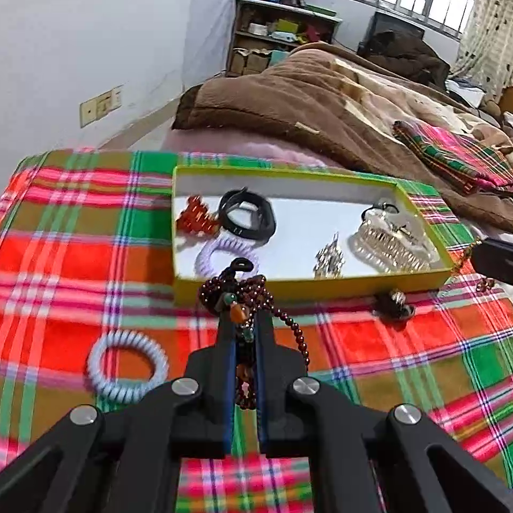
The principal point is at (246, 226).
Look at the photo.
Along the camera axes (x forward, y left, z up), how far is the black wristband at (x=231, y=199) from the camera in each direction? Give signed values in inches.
12.6, 0.4, 1.4

